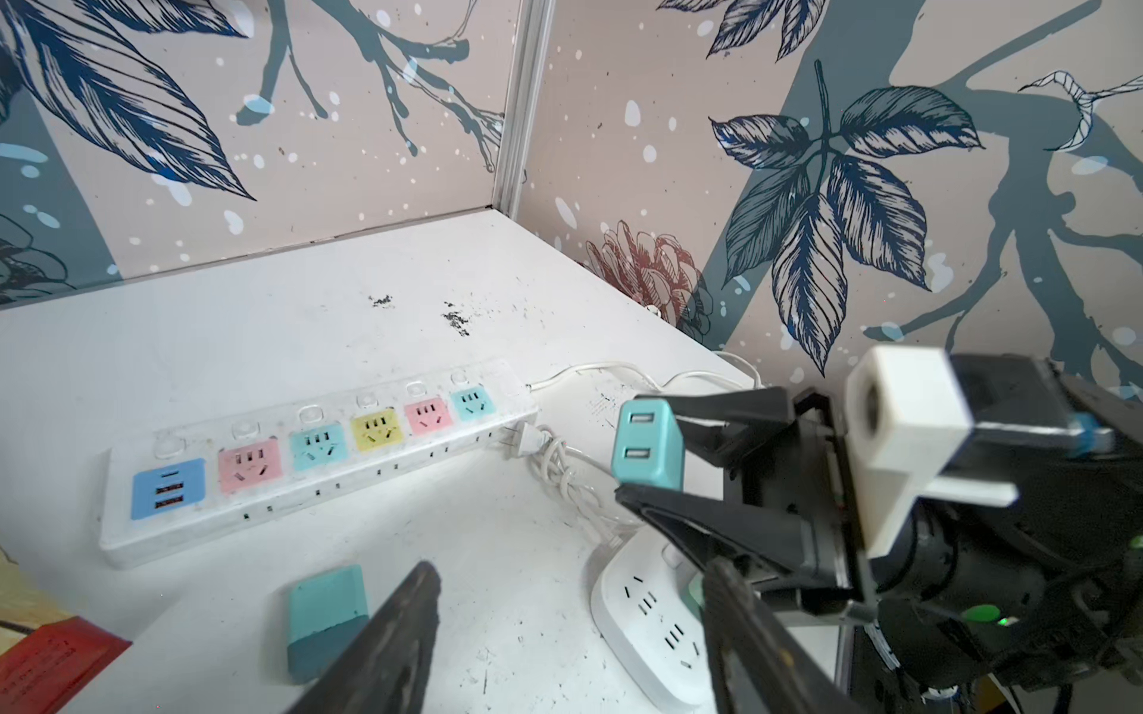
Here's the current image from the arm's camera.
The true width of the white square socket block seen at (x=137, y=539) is 8.1 cm.
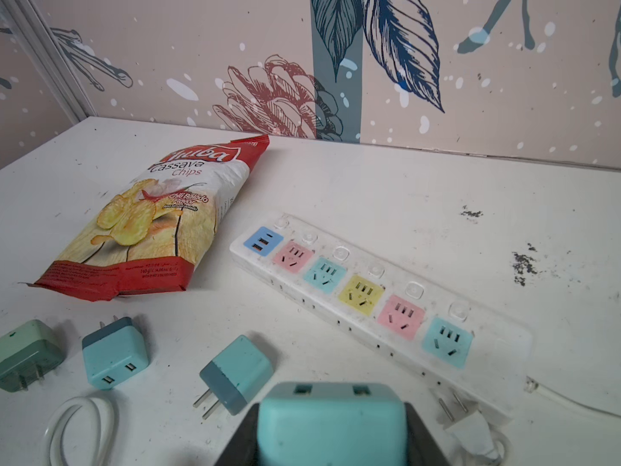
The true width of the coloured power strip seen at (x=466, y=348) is 8.0 cm.
